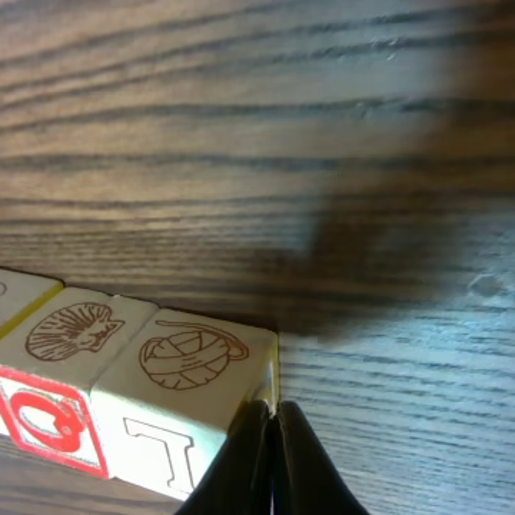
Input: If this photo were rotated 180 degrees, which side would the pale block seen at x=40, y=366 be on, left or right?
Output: right
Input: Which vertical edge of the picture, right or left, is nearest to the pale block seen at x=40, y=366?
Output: left
